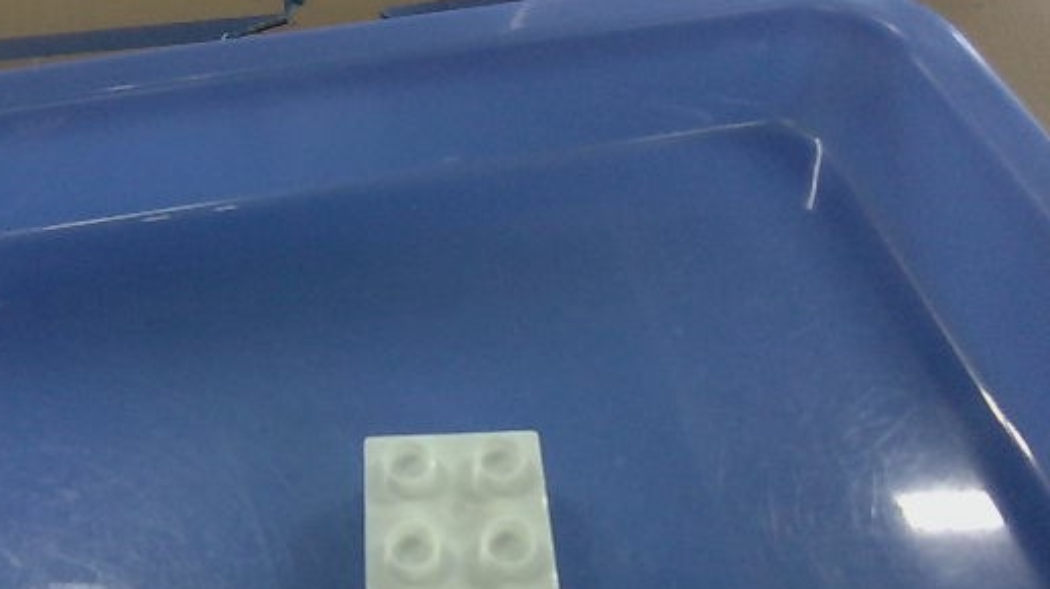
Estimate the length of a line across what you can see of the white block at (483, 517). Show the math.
True size ≈ 3.2 cm
Edge pixels: (366, 521), (547, 515)
Size in pixels = √((547 − 366)² + (521 − 515)²) = 181 px
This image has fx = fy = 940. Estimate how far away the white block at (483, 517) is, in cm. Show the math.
Distance = focal length × true size / size in pixels = 940 × 3.2 / 181 = 16.6 cm
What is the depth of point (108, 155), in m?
0.22
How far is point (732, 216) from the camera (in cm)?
23.0
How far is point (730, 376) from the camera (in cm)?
20.4
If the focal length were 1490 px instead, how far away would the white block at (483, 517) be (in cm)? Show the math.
Distance = focal length × true size / size in pixels = 1490 × 3.2 / 181 = 26.3 cm
